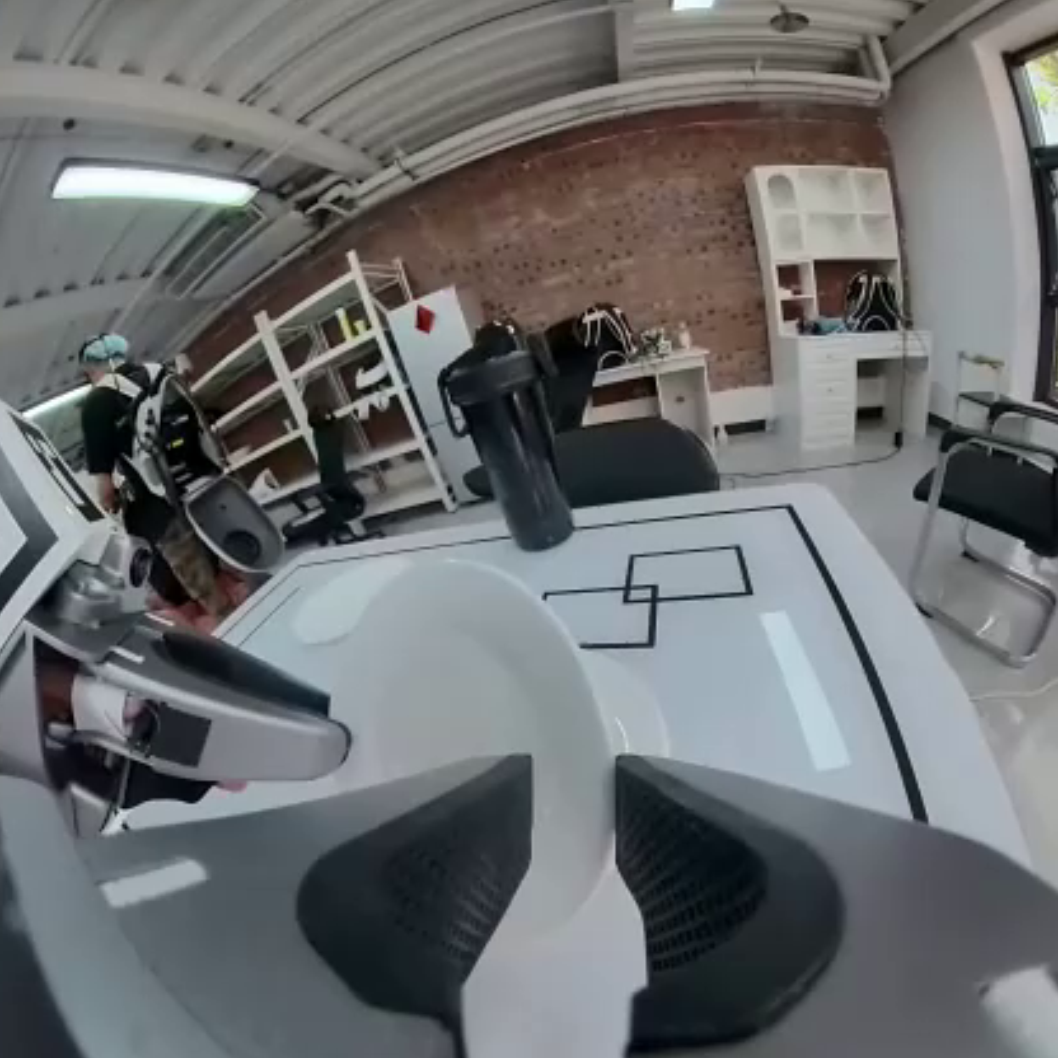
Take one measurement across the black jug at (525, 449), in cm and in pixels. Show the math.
Physical span ≈ 18.9 cm
Opposite edges: (470, 352), (571, 528)
Span in pixels = √((571 - 470)² + (528 - 352)²) = 203 px
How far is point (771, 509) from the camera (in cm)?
34.5
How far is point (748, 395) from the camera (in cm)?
270.0
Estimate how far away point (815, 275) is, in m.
2.036
